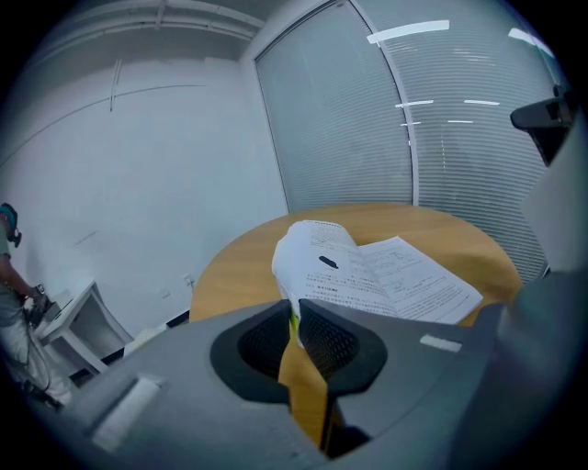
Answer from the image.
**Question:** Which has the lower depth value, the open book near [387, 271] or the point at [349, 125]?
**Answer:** The open book near [387, 271].

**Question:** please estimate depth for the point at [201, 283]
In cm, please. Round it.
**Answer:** Around 35 cm.

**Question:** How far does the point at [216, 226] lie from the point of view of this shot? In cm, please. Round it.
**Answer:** Around 117 cm.

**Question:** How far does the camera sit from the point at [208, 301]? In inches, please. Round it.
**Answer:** Around 11 in.

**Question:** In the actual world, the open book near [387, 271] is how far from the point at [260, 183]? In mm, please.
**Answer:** Around 1415 mm.

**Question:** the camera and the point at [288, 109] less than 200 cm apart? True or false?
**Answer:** True.

